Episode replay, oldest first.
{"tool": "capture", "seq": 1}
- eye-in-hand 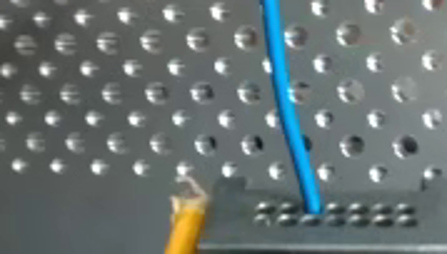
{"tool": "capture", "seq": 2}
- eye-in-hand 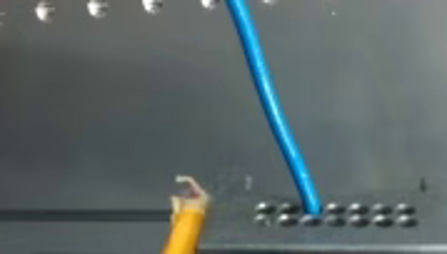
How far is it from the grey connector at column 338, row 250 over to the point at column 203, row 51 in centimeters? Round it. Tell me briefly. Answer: 15 centimeters or so.
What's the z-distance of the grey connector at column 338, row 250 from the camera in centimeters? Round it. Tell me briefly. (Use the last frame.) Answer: Roughly 11 centimeters.
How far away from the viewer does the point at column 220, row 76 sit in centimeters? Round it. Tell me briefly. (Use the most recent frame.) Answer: 25 centimeters from the camera.
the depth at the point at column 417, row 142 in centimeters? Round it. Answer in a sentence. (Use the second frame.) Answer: The depth is 24 centimeters.
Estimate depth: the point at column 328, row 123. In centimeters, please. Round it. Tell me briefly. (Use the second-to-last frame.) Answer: 30 centimeters, roughly.
